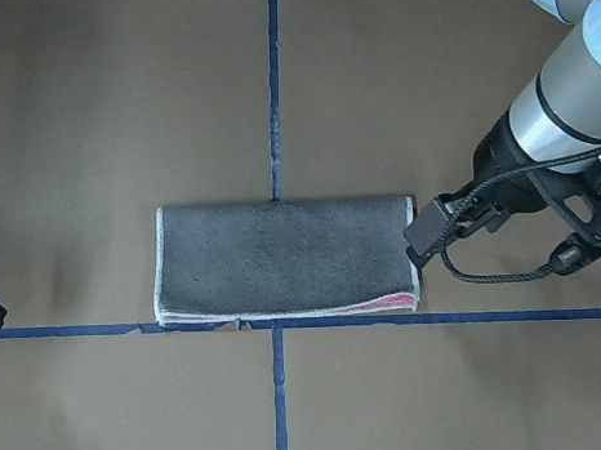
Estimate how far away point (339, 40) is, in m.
0.966
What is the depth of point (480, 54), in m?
0.970
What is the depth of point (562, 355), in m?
0.834
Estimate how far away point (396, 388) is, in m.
0.814
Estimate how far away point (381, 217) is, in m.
0.872
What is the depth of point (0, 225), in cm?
86.2
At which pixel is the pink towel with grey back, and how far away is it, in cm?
(217, 262), 84.6 cm
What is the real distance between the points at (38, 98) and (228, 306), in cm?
30.7
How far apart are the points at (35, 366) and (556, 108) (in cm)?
51.5
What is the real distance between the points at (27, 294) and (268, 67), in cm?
34.0
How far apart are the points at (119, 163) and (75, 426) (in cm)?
26.1
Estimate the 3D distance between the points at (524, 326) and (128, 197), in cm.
40.5
